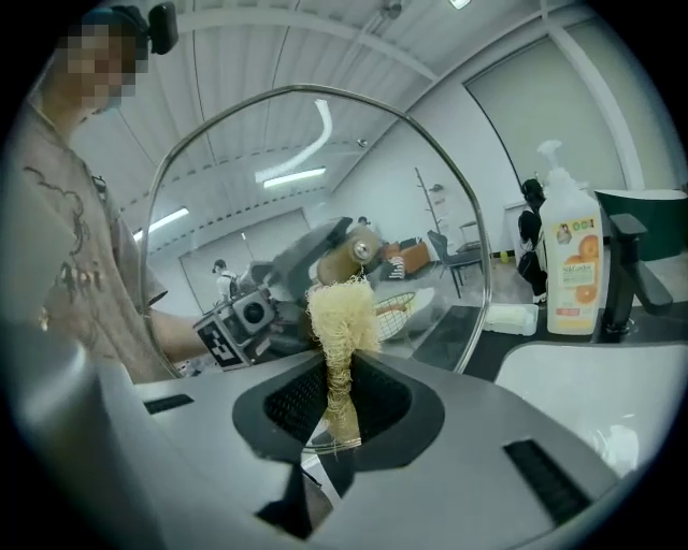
pixel <445, 246>-to-pixel <251, 247> depth gap - 2.1 meters
estimated depth of pixel <197, 231> - 3.2 meters
pixel <289, 201> observed depth - 4.2 meters
pixel <405, 169> depth from viewpoint - 2.6 meters
pixel <392, 215> observed depth - 3.3 meters
pixel <197, 231> → pixel <289, 201> length - 2.6 meters
